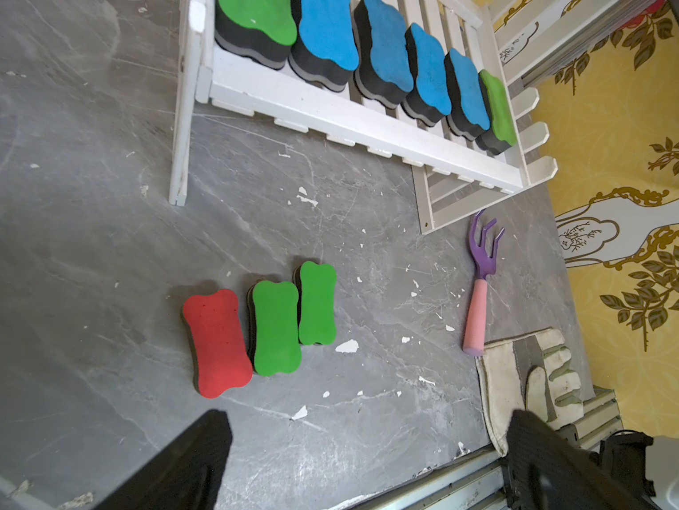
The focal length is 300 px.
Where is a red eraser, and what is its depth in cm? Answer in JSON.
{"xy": [224, 367], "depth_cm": 22.0}
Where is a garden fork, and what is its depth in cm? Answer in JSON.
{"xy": [485, 262], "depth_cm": 45.6}
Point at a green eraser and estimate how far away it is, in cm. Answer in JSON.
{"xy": [316, 276], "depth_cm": 28.1}
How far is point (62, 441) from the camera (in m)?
0.181
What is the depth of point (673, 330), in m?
0.554
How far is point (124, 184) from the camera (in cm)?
23.0
